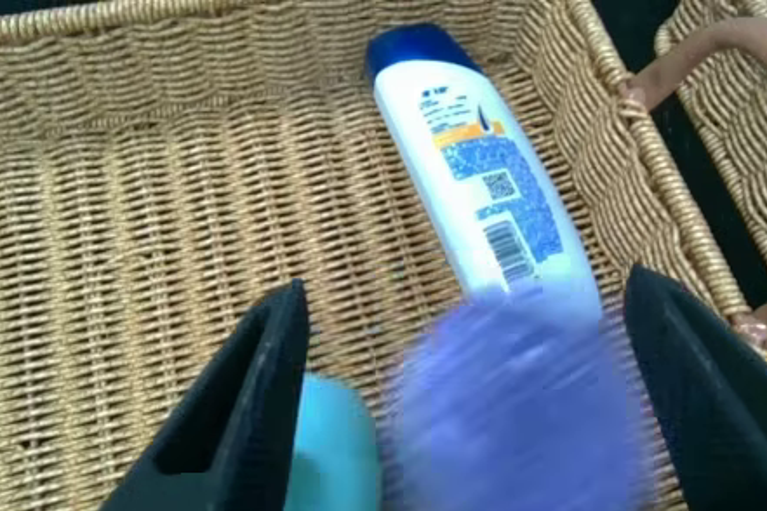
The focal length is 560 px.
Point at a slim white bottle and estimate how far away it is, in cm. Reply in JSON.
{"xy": [510, 240], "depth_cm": 23.3}
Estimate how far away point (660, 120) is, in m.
0.31
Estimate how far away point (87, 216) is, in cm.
26.4
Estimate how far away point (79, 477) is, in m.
0.23
